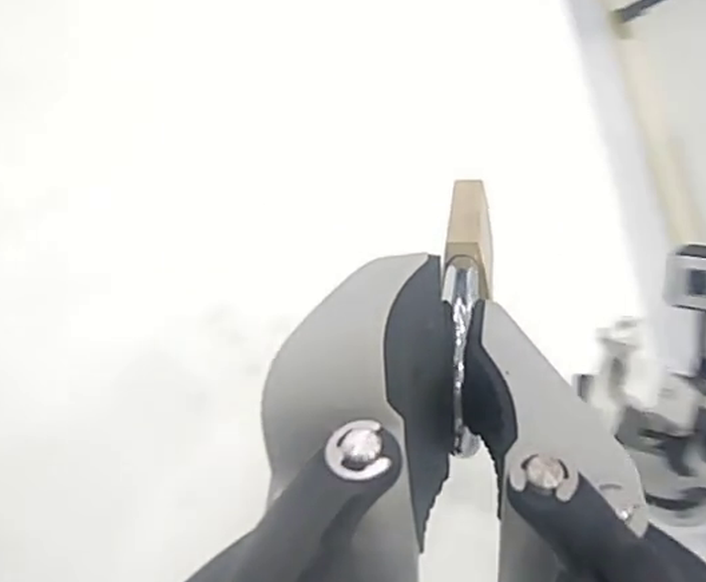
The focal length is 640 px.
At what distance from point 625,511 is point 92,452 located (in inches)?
8.84

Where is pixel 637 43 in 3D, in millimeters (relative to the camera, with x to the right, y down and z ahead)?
(1277, -1131, 2749)

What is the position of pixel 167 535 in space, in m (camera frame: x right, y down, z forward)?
(-0.074, 0.099, 0.270)

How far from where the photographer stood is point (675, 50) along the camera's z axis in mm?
2636

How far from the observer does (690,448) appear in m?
0.273

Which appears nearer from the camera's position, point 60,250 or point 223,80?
point 60,250

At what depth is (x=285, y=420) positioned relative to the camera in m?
0.104

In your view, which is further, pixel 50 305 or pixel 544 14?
pixel 544 14

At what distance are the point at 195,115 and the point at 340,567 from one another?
27.8 centimetres

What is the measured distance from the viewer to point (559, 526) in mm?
80

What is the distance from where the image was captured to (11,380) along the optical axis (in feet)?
0.806

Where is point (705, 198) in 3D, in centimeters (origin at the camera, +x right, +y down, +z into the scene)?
(157.1, -42.2, 265.8)

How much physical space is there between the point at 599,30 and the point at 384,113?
2661 mm

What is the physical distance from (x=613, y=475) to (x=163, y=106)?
28.0cm

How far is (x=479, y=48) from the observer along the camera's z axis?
544 mm

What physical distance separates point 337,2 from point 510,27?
249mm

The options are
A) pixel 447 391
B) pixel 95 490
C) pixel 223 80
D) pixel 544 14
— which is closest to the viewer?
pixel 447 391

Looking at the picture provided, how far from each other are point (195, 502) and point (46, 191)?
138 millimetres

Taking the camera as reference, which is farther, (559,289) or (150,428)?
(559,289)

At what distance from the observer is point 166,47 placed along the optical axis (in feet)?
1.052

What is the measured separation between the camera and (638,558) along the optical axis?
7.2 centimetres

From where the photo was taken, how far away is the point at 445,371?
123 mm

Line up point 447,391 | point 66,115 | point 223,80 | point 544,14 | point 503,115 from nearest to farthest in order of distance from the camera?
point 447,391, point 66,115, point 223,80, point 503,115, point 544,14
